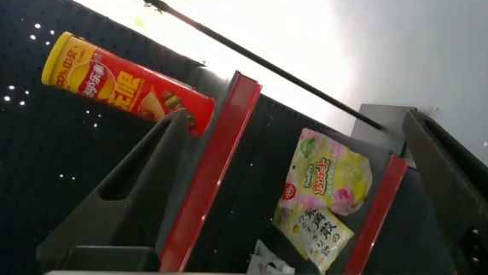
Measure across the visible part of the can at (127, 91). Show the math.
Real span ≈ 6.2 cm
Endpoints: (122, 108), (137, 64)
Span in the image = √((137 − 122)² + (108 − 64)²) = 46 px
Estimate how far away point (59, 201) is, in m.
0.613
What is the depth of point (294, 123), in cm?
85.2
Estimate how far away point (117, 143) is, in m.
0.635
